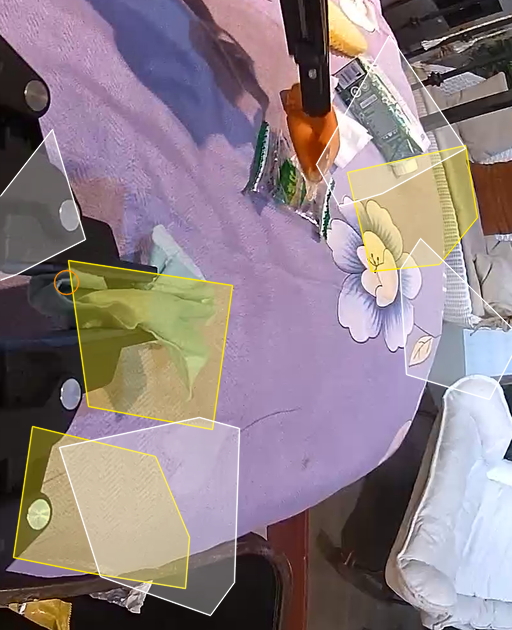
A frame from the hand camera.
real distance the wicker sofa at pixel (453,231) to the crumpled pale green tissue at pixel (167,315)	137.2 centimetres
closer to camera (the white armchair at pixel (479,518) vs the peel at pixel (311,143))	the peel
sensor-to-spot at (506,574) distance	111.7 centimetres
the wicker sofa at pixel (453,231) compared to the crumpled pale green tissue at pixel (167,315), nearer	the crumpled pale green tissue
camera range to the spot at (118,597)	33.5 centimetres
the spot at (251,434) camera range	20.6 centimetres
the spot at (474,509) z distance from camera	118.6 centimetres
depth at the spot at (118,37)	16.8 centimetres
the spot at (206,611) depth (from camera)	30.2 centimetres
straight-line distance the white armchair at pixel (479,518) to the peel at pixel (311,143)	167.2 centimetres
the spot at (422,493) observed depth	96.3 centimetres
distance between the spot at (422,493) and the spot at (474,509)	47.8 centimetres
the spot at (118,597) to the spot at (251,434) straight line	32.0 centimetres
